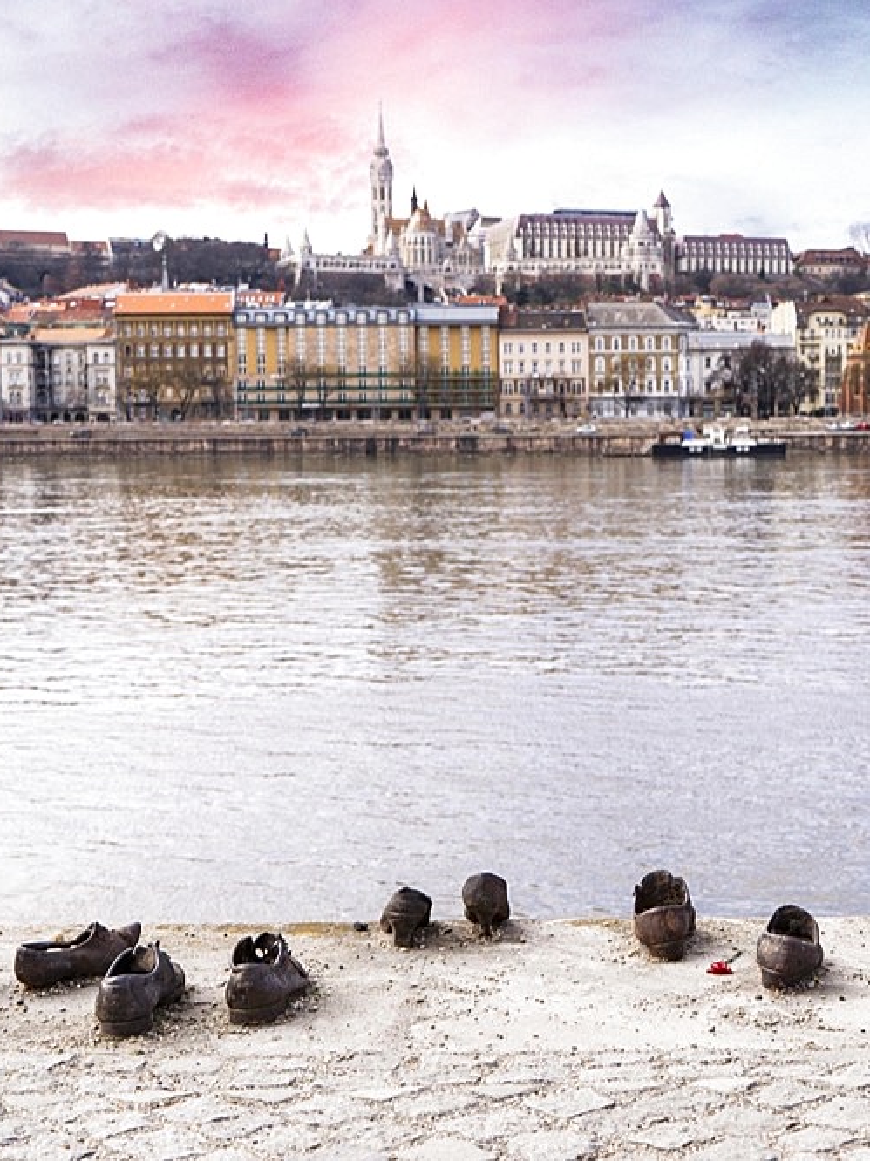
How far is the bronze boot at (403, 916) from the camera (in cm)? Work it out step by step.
Opposite edges: (405, 886), (405, 947)
True size ~ 19.3 cm
Apparent size = 947 - 886 = 61 px
Focal length ~ 1840 px
Depth = focal length * true size / apparent size = 1840 * 19.3 / 61 = 582.2 cm
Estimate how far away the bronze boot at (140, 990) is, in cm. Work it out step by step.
Opposite edges: (99, 1030), (171, 958)
True size ~ 27.4 cm
Apparent size = sqrt((171 - 99)**2 + (1030 - 958)**2) = 102 px
Depth = focal length * true size / apparent size = 1840 * 27.4 / 102 = 494.3 cm
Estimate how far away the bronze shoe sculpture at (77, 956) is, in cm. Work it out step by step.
Opposite edges: (13, 972), (140, 936)
True size ~ 38.8 cm
Apparent size = sqrt((140 - 13)**2 + (972 - 936)**2) = 132 px
Depth = focal length * true size / apparent size = 1840 * 38.8 / 132 = 540.8 cm
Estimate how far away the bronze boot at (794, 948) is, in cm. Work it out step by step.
Opposite edges: (789, 904), (789, 991)
True size ~ 25.3 cm
Apparent size = 991 - 904 = 87 px
Depth = focal length * true size / apparent size = 1840 * 25.3 / 87 = 535.1 cm
